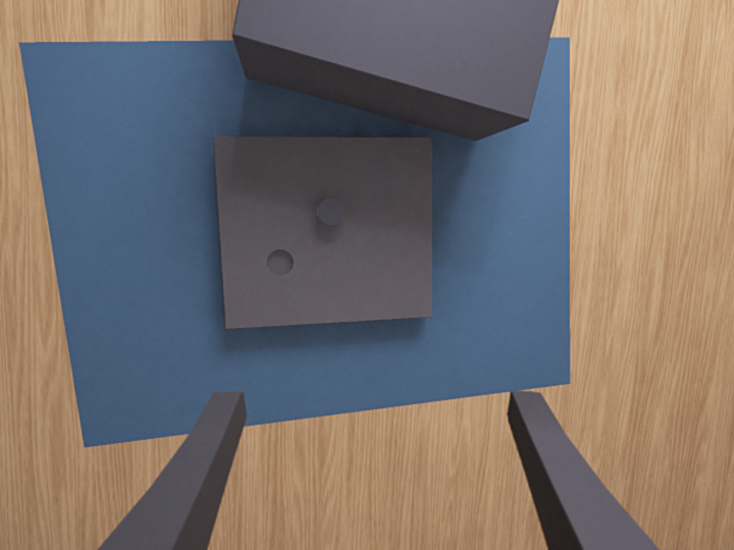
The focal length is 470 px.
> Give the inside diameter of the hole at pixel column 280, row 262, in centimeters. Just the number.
2
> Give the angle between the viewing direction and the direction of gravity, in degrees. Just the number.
12
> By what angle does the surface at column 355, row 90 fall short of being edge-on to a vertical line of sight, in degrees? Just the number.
0
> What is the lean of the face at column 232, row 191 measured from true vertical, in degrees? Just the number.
90
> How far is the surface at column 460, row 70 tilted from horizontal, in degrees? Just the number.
0
